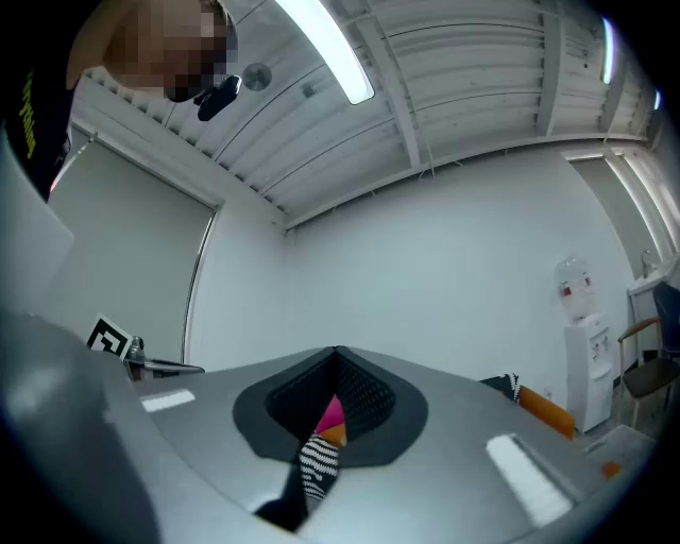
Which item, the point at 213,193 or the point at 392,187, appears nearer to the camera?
the point at 213,193

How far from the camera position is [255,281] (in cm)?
166.3

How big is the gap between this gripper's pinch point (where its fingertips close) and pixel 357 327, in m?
1.43

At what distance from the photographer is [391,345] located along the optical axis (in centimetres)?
124.3

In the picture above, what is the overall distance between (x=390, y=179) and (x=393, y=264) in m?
0.95

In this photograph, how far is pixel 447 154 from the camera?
49.62 inches

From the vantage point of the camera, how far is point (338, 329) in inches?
60.11

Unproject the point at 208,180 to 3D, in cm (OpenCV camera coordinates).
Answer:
(-137.4, -94.4, 126.5)

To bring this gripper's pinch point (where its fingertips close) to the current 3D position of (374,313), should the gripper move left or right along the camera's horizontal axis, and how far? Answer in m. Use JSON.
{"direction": "right", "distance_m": 0.314}

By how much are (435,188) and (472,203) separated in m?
0.42

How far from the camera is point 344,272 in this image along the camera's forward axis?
5.561 feet

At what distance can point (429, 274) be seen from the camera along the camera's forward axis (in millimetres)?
1268

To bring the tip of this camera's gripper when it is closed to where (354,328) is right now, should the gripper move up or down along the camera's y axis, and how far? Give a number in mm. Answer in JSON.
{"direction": "down", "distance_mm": 495}

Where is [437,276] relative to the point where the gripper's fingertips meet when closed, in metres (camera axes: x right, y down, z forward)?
(0.819, 0.000, 1.125)

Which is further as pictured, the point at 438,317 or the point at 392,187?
the point at 392,187

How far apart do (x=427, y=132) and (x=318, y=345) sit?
2.48m

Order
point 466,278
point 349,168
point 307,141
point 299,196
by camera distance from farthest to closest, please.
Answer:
point 299,196 > point 349,168 > point 307,141 > point 466,278

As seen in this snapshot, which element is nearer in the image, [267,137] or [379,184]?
[267,137]

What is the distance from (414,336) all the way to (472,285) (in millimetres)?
619

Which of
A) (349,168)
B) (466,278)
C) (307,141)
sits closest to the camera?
(466,278)

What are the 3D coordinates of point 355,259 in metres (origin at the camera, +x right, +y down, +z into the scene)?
(0.157, -0.113, 1.683)

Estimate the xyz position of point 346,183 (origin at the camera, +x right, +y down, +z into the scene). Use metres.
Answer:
(0.078, -1.065, 1.818)

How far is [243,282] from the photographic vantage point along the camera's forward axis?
1.54m

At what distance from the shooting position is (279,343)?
173.9 centimetres

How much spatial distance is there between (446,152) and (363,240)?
1326mm

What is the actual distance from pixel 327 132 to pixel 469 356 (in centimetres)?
224.9

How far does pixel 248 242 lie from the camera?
1670 mm
